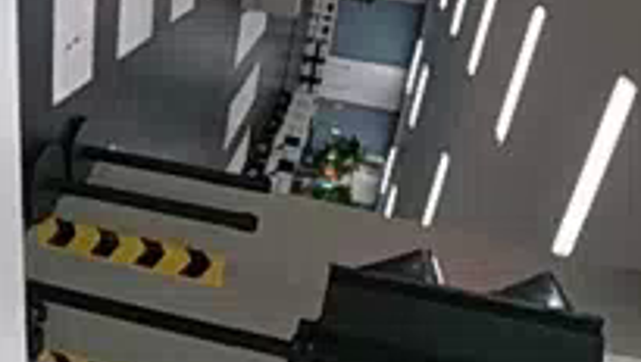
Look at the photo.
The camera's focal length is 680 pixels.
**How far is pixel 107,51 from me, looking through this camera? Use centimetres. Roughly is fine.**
approx. 310cm

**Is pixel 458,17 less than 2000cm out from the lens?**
yes

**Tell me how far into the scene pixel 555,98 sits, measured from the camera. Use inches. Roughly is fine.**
approx. 217in

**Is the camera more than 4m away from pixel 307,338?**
no

